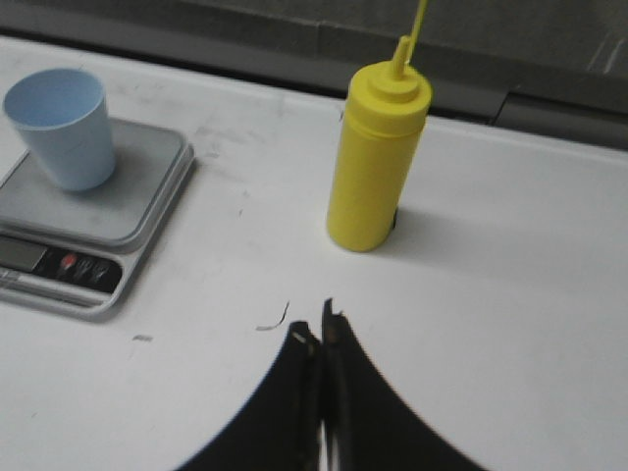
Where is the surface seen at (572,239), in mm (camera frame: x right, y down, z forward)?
(265, 16, 494)

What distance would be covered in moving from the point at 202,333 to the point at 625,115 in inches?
20.37

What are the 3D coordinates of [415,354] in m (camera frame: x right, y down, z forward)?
(0.087, 0.109, 0.403)

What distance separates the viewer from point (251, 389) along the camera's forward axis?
376 millimetres

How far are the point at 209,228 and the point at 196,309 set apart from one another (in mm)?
88

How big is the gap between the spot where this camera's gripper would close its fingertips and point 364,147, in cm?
25.1

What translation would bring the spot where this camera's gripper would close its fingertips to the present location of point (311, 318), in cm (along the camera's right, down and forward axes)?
(-0.3, 4.9, 30.0)

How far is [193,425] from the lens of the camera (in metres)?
0.355

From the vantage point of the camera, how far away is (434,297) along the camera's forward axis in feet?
1.441

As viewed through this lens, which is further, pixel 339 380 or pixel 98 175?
pixel 98 175

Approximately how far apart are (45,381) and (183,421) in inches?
4.32

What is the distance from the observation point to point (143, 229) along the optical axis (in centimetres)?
42.1

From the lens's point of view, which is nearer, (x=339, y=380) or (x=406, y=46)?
(x=339, y=380)

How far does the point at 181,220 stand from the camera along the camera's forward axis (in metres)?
0.471

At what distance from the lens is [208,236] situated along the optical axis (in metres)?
0.462

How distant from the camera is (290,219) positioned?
48.4 cm

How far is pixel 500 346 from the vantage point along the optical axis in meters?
0.413

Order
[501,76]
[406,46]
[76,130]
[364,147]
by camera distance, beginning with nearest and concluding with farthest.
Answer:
[406,46], [364,147], [76,130], [501,76]

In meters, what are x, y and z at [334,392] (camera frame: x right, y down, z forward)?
(0.004, 0.029, 0.083)

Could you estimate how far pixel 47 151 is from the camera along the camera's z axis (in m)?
0.385

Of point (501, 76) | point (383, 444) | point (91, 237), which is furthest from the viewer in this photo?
point (501, 76)

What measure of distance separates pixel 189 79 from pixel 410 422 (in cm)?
59.8

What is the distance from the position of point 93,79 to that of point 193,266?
178 millimetres

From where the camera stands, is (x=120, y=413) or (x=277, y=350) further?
(x=277, y=350)

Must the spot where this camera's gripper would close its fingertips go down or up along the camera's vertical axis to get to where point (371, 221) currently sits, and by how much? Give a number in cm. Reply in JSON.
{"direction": "up", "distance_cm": 3.4}

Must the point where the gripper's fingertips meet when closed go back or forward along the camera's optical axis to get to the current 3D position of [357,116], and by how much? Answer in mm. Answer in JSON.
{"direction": "forward", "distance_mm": 227}

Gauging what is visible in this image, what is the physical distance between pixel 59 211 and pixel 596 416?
472 mm
